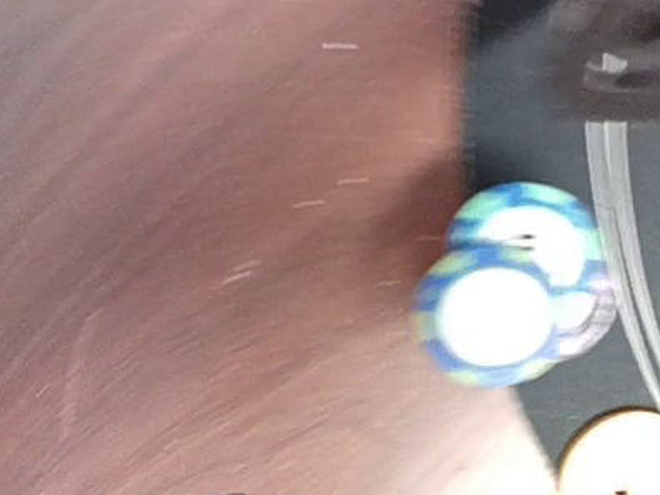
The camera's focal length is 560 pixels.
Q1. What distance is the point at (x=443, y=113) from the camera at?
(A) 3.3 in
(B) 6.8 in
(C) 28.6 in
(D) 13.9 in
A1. (B)

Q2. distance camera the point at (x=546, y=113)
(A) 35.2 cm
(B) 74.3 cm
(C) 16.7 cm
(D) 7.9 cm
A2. (C)

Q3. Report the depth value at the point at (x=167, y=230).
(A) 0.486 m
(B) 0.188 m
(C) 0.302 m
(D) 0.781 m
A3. (B)

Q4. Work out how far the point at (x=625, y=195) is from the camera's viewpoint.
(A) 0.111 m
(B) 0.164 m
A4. (B)

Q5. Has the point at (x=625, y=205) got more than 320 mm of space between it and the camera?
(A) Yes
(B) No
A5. (B)

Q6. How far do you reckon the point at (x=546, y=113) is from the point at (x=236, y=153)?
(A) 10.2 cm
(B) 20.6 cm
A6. (A)

